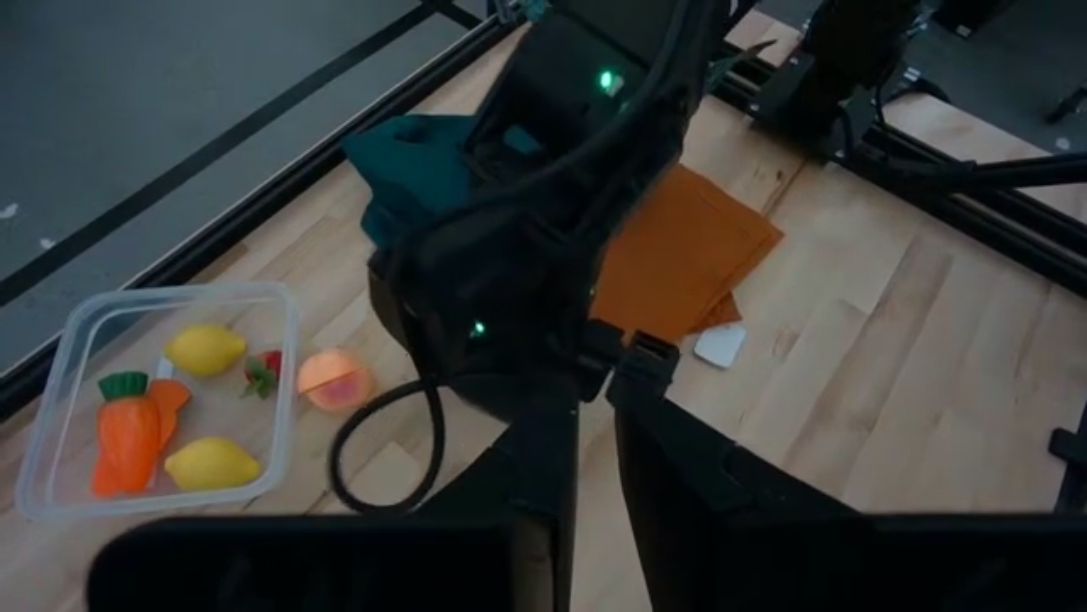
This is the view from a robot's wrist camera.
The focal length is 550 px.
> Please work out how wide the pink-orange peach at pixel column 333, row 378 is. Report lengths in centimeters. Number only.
5.5
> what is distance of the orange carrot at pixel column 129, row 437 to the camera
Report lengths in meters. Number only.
0.411
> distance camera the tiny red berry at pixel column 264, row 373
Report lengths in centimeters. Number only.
46.2
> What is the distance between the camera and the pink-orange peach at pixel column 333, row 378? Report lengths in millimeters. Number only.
434
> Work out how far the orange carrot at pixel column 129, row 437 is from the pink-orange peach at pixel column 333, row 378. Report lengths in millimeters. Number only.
154
